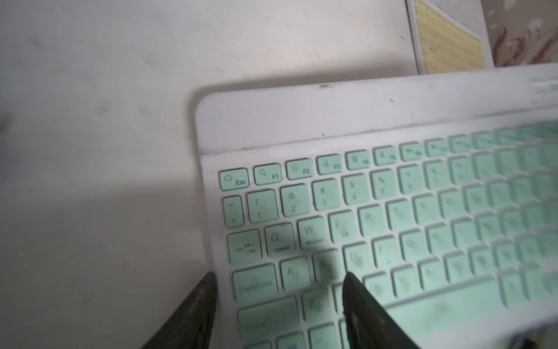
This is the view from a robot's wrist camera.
### Give the 3D distance separating the point at <286, 162> and the point at <414, 120>.
Somewhere around 79mm.

### What's the depth of the point at <286, 162> in this frame?
Looks like 98mm.

### Let me know the depth of the point at <414, 120>.
Roughly 112mm from the viewpoint.

### Could you work out the distance between the point at <390, 81> and the point at <249, 333>?
It comes to 143mm.

### If I drew a straight line from the point at <173, 85> to the point at <90, 179>, how long would it be?
Around 52mm, point to point.

### Need depth of the point at <390, 81> from the camera.
I'd estimate 113mm.

### distance from camera to the point at <173, 85>?
Close to 97mm.

### What's the distance from my viewpoint to the point at <252, 67>?
Close to 117mm.

